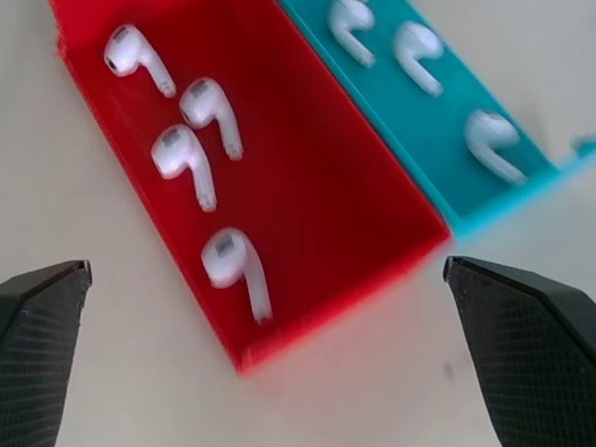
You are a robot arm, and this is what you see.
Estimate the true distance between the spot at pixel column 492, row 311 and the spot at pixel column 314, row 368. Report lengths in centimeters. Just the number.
10.2
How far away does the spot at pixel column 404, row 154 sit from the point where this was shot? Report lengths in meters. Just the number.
0.207
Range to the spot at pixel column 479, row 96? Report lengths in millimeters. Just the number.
246
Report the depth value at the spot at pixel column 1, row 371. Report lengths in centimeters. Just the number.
6.1
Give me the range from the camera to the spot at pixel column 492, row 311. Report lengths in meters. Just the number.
0.090
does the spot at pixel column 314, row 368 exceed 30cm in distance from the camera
no
